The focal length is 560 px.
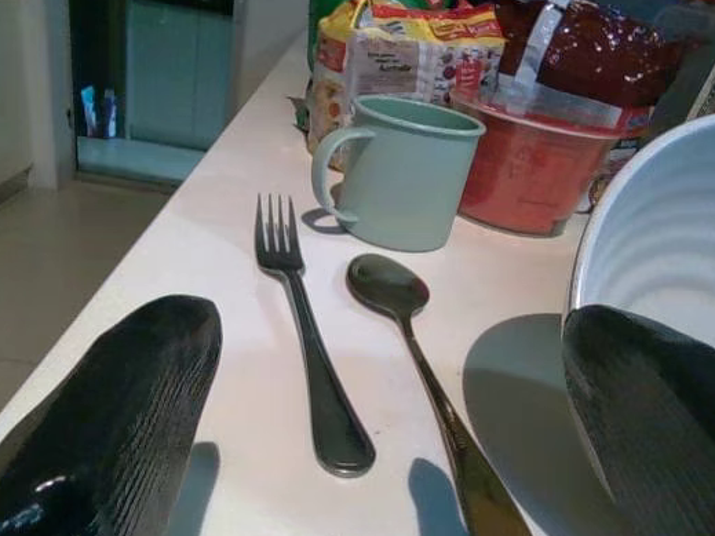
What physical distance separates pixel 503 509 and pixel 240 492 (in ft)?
0.28

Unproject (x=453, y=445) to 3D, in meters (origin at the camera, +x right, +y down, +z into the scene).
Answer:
(0.035, 0.065, 0.204)

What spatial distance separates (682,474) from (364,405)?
0.515ft

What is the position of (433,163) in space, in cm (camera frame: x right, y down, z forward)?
(4.4, -6.1, 32.7)

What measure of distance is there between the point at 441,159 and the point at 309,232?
93 mm

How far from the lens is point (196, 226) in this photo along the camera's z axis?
0.33 m

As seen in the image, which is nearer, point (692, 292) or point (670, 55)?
point (692, 292)

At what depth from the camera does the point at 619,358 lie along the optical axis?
0.278 ft

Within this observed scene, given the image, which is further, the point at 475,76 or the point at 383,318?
the point at 475,76

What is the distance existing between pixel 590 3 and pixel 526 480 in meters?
0.43

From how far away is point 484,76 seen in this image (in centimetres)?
47.4

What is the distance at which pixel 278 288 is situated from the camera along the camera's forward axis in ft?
0.94

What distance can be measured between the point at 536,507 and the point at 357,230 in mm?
206

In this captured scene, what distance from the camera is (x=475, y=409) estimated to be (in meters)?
0.23

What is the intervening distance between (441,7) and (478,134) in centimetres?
24.4

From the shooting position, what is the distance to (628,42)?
1.515 ft

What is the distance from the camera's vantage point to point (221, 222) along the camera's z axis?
343mm

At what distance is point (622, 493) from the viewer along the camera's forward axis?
85mm

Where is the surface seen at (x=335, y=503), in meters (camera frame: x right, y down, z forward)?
(-0.007, 0.074, 0.175)

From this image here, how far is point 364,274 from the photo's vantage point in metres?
0.31

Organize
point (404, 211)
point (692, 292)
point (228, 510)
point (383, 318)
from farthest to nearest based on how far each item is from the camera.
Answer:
point (404, 211) > point (383, 318) > point (692, 292) > point (228, 510)

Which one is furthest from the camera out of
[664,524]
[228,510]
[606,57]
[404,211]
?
[606,57]

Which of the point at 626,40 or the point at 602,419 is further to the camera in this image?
the point at 626,40
